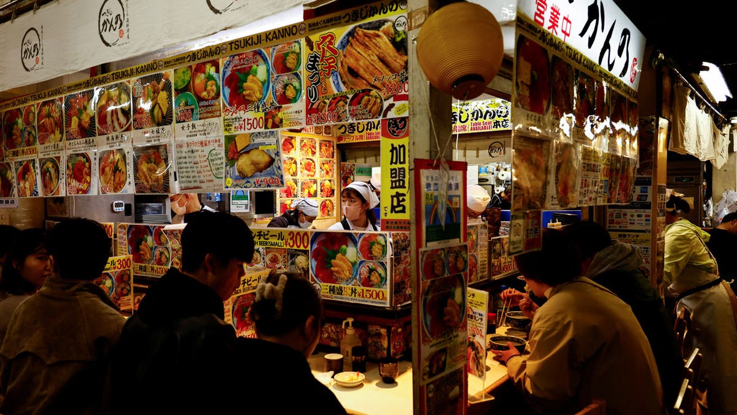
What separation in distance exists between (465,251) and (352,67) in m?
1.21

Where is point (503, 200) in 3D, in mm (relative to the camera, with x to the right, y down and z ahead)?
(2019, -110, 7215)

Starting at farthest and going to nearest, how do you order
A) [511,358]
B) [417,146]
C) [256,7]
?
1. [511,358]
2. [256,7]
3. [417,146]

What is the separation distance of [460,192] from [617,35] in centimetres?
245

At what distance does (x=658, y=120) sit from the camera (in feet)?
16.1

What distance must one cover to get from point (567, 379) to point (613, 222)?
3154 mm

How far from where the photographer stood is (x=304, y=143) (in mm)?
8133

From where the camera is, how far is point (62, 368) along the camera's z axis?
7.06 feet

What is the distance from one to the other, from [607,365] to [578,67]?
1.85 metres

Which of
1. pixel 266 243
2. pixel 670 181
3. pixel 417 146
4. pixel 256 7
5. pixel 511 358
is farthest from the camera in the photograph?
pixel 670 181

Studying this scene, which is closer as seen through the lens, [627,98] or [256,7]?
[256,7]

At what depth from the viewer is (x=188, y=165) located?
11.8 feet

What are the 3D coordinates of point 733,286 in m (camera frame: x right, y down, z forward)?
(6.00, 1.29, 7.96)

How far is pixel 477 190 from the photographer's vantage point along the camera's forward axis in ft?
17.6

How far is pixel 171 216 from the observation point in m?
6.60

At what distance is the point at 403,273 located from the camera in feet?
10.9

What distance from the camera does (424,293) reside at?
6.72 feet

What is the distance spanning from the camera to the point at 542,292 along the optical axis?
297cm

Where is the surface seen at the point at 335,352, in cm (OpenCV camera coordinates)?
(-25, 108, 359)

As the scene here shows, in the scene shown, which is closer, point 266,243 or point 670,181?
point 266,243

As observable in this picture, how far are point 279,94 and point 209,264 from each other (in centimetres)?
147

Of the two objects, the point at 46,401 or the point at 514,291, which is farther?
the point at 514,291

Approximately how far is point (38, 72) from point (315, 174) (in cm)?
489
